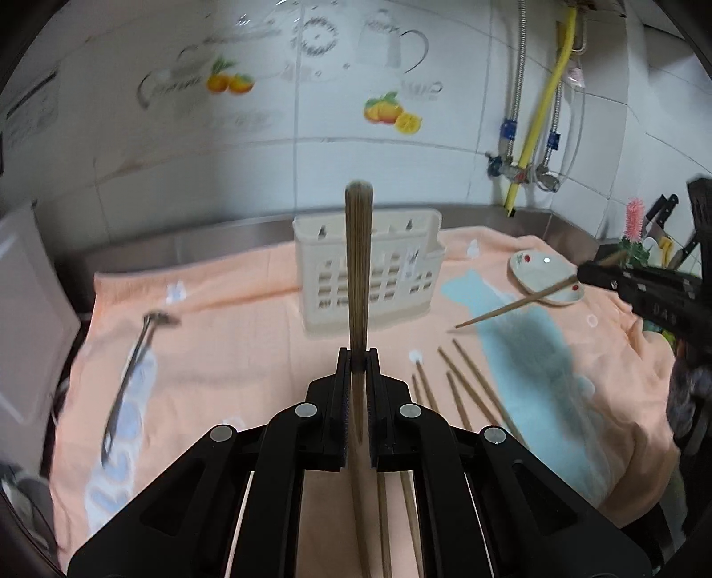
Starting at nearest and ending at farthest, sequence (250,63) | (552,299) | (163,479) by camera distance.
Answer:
1. (163,479)
2. (250,63)
3. (552,299)

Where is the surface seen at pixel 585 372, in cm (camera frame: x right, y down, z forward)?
(35.7, 13.4, 30.4)

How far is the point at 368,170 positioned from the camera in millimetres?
407

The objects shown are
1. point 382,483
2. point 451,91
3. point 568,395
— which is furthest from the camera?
point 451,91

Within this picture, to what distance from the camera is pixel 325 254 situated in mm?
284

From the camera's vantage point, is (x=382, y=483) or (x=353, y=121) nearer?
(x=382, y=483)

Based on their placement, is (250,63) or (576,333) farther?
(576,333)

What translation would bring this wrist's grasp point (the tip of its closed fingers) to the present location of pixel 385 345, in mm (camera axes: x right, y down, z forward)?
(35, 41, 221)

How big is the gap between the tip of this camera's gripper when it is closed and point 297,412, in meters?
0.060

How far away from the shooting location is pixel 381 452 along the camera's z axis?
62 mm

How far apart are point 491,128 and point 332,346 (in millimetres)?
480

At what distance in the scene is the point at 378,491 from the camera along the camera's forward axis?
19.9 centimetres

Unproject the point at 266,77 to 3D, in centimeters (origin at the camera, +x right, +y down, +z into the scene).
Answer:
(-12.3, -28.1, 27.1)

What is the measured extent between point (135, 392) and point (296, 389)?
0.202 m

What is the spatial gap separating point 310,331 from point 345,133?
0.288m

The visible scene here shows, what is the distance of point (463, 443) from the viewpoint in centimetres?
6.4

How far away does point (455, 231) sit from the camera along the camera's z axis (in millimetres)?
495

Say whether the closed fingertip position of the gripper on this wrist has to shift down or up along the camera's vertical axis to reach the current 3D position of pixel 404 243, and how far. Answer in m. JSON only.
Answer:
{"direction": "up", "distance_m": 0.084}

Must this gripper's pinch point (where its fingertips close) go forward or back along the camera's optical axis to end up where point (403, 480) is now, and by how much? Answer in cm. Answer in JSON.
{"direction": "forward", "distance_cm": 7.8}

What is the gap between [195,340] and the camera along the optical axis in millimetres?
315

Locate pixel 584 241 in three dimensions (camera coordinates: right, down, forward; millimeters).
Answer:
(554, -113, 495)

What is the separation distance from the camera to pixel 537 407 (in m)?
0.269

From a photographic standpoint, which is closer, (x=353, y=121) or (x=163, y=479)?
(x=163, y=479)

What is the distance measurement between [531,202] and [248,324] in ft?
2.199

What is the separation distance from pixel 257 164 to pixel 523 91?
0.522 metres

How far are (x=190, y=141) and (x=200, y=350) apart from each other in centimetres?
28.4

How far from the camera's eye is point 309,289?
0.310 meters
